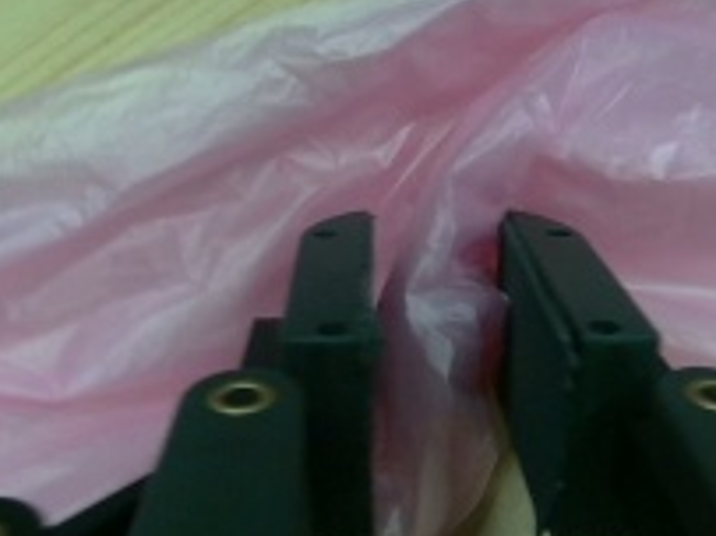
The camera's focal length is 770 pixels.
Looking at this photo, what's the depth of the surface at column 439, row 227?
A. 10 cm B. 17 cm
A. 10 cm
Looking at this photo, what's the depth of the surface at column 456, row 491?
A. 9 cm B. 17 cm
A. 9 cm
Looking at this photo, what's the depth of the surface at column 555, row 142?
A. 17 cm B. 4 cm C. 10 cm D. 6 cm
C. 10 cm
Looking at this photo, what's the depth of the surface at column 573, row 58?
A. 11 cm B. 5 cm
A. 11 cm
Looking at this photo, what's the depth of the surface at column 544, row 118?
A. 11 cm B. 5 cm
A. 11 cm
